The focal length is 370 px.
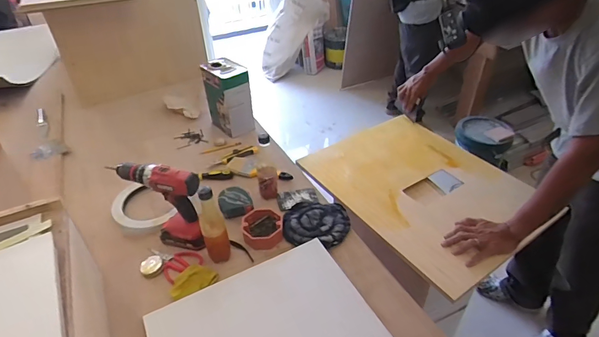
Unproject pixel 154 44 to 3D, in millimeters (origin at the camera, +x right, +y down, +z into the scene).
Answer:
(-647, -549, 1660)

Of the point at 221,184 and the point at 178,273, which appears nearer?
the point at 178,273

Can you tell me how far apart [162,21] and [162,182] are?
1.061 m

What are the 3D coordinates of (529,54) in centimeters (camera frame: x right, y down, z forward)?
(70.2, -34.6, 112.8)

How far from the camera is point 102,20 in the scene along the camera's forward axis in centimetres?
151.8

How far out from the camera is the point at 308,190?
1079 mm

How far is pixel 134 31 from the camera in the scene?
160.2 cm

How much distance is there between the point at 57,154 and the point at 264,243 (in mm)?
804

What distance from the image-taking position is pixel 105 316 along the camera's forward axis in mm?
766

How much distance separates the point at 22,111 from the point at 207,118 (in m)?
0.729

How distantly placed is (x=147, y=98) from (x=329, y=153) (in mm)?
773

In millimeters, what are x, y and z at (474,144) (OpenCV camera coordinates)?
(963, -133, 2043)

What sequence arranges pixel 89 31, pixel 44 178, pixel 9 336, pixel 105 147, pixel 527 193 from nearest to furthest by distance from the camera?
pixel 9 336 → pixel 527 193 → pixel 44 178 → pixel 105 147 → pixel 89 31

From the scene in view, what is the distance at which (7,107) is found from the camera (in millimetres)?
1506

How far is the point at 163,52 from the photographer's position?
5.567 feet

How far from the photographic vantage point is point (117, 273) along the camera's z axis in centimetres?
85.6

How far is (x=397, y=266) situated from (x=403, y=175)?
1.039 ft

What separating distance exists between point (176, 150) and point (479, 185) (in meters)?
0.955

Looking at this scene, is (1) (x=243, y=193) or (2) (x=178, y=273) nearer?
(2) (x=178, y=273)

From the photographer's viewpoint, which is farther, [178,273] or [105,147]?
[105,147]

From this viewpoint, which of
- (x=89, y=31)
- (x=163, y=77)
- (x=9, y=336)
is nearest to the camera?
(x=9, y=336)

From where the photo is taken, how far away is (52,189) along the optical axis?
107.8cm

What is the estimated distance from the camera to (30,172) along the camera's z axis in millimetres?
1128
